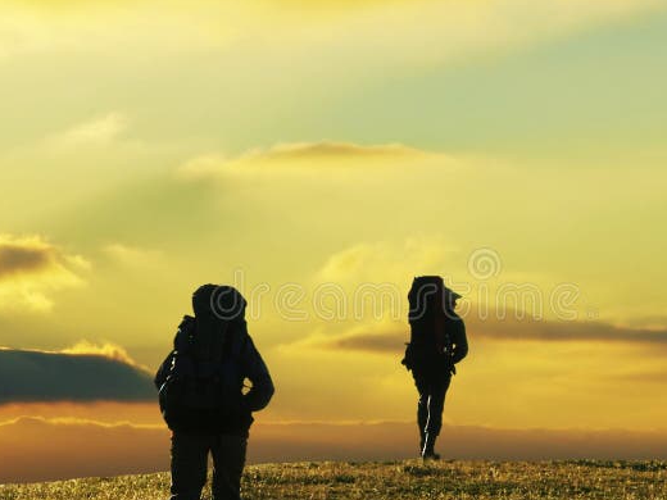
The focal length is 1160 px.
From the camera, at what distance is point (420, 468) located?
2625 centimetres

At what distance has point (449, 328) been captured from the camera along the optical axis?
28.4m

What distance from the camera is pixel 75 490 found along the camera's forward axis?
82.2 ft

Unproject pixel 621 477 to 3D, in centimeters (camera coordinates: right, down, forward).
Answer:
(656, 519, 2596)

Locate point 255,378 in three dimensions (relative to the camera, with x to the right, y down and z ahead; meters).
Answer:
(-1.06, 1.77, 15.93)

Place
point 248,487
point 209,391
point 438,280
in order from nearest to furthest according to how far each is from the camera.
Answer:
point 209,391, point 248,487, point 438,280

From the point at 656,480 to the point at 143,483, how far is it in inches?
456

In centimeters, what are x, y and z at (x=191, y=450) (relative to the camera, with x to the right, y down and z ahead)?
(-194, 275, 1595)

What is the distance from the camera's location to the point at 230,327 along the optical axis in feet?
51.9

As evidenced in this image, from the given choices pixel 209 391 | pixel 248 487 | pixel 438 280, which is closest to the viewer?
pixel 209 391

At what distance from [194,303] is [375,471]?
1135 cm

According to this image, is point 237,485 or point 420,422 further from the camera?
point 420,422

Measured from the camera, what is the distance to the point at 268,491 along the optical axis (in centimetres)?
2335

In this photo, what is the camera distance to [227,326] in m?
15.8

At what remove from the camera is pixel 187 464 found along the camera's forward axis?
15947 millimetres

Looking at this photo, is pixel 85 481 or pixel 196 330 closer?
pixel 196 330

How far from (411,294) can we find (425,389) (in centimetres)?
239

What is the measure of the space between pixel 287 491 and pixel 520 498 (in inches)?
184

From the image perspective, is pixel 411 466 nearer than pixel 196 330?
No

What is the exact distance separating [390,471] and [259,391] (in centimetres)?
1074

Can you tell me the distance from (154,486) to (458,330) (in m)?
8.22

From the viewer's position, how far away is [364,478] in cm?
2478

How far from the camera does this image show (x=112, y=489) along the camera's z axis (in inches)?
983
